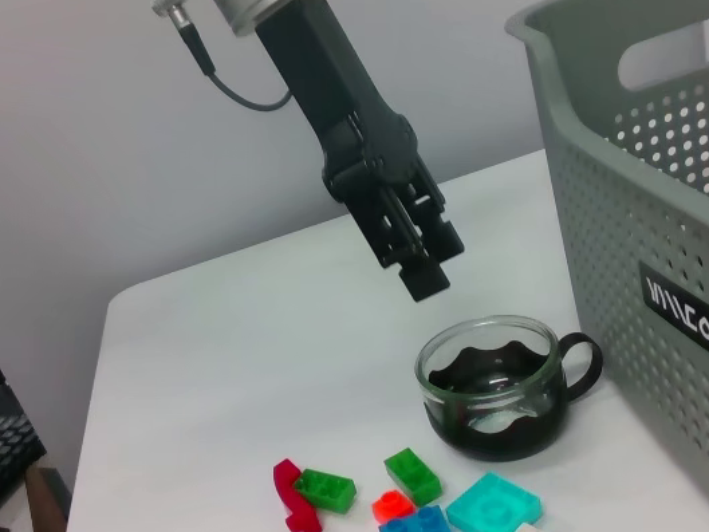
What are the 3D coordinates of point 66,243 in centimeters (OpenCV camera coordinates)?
(-26.3, -2.1, 74.6)

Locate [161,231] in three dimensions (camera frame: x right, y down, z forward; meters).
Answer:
(-0.179, -0.032, 0.756)

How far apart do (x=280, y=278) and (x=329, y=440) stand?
233mm

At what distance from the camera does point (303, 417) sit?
500 millimetres

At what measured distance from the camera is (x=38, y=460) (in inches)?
35.81

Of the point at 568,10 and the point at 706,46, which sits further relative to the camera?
the point at 706,46

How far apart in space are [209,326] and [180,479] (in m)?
0.179

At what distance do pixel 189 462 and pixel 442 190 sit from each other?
0.368m

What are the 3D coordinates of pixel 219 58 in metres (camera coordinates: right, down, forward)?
(-0.115, -0.176, 0.694)

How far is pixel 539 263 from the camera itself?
587 mm

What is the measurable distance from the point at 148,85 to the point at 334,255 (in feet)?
0.702

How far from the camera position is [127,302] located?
0.721 metres

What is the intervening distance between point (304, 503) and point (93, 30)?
44.3 centimetres

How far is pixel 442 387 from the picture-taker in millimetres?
449

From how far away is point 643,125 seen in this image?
1.560 feet

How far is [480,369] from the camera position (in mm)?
461

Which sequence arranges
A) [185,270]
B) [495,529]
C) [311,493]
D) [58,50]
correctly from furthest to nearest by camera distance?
1. [185,270]
2. [58,50]
3. [311,493]
4. [495,529]

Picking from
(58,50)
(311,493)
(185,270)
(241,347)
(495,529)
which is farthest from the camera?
(185,270)

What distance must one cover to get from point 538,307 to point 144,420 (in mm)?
273

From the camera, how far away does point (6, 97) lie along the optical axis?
679mm

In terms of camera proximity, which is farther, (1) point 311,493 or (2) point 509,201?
(2) point 509,201

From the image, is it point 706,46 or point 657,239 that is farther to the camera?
point 706,46

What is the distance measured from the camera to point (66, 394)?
81.7 cm
